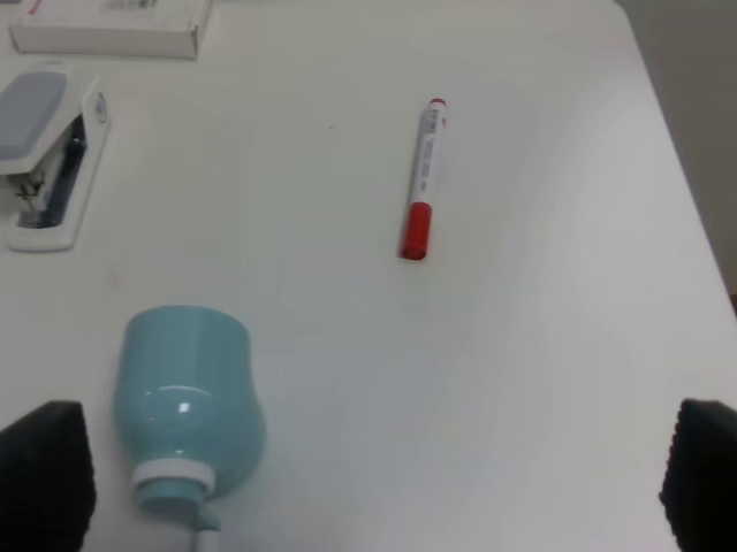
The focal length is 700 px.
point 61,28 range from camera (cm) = 58.7
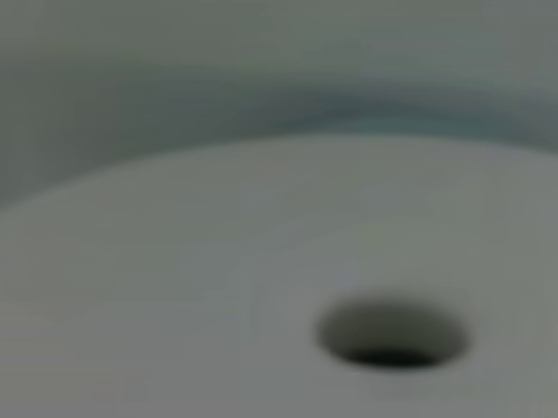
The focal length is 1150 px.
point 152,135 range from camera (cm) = 13.4
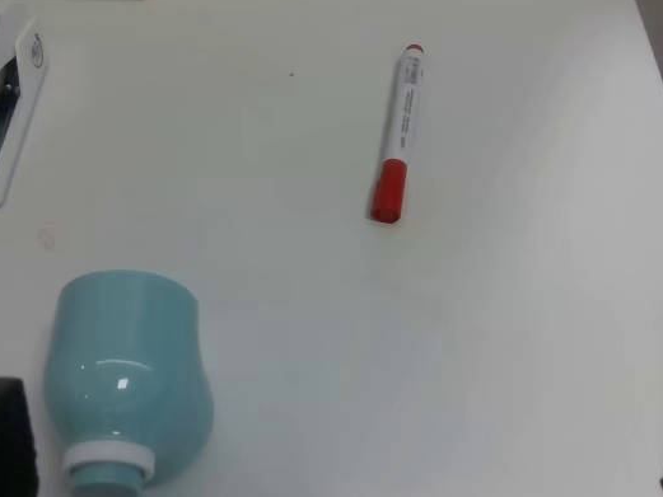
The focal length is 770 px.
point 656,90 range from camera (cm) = 54.2
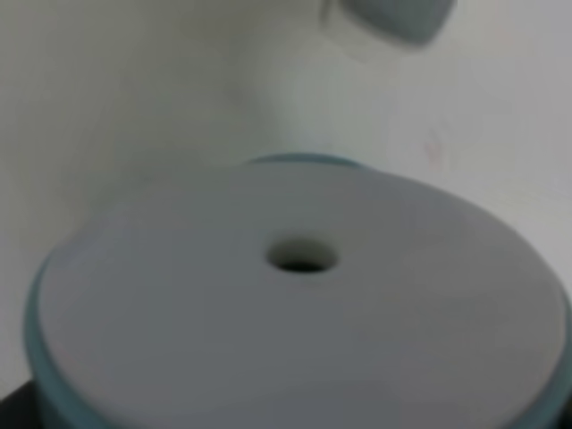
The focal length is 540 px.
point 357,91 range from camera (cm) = 25.1
